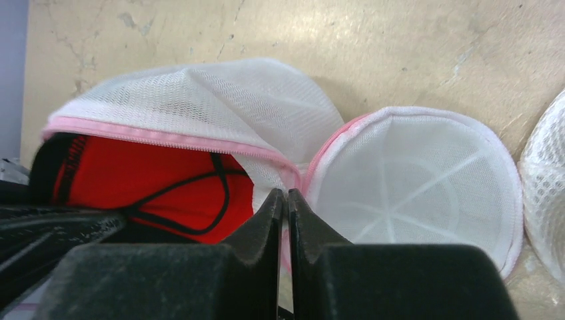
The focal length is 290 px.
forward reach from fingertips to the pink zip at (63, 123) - 10 mm
